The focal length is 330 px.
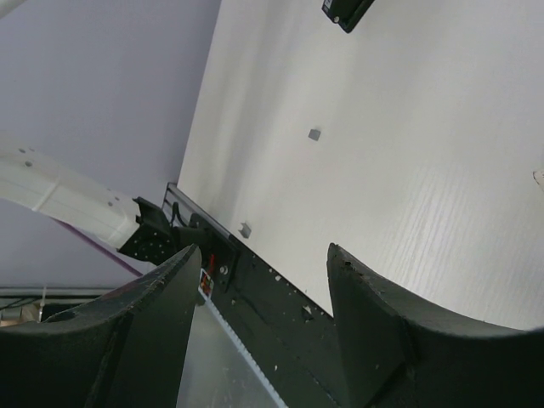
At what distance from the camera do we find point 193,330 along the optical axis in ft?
1.934

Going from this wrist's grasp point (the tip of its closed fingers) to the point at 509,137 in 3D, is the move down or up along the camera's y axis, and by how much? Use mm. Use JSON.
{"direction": "up", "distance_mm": 68}

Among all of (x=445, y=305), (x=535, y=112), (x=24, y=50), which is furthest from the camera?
(x=24, y=50)

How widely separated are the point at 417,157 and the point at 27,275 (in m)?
0.818

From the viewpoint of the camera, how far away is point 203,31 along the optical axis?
0.759 meters

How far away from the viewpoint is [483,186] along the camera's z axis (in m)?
0.234

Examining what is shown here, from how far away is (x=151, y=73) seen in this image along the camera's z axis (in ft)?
2.403

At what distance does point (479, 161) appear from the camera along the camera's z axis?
0.238 meters

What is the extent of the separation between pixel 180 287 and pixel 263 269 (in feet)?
1.086

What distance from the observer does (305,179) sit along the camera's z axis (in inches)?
15.59

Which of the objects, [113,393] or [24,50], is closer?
[113,393]

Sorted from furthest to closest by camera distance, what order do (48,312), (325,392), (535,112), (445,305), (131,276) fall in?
(131,276)
(48,312)
(325,392)
(445,305)
(535,112)

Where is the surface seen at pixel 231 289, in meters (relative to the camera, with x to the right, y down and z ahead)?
(-0.060, 0.123, 0.496)

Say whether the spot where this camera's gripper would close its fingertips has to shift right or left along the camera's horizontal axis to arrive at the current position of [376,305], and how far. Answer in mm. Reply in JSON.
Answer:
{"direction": "right", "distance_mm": 30}

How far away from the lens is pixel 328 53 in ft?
1.289

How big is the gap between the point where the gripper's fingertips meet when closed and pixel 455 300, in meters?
0.170

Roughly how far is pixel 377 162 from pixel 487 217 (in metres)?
0.109

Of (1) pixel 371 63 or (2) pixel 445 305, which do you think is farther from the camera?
(1) pixel 371 63

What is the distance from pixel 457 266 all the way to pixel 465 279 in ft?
0.033

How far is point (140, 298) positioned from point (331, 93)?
346mm

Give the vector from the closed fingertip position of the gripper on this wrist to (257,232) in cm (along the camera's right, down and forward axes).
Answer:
(-1.7, 1.6, 32.0)

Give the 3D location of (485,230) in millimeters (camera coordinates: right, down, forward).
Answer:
(149, 17, 229)

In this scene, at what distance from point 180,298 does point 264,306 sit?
0.325 meters

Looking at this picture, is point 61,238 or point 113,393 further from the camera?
point 61,238

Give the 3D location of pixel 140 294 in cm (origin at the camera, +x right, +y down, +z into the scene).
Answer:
(-3.5, 2.4, 9.0)

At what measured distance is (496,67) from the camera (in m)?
0.237

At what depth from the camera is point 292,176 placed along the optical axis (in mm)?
417
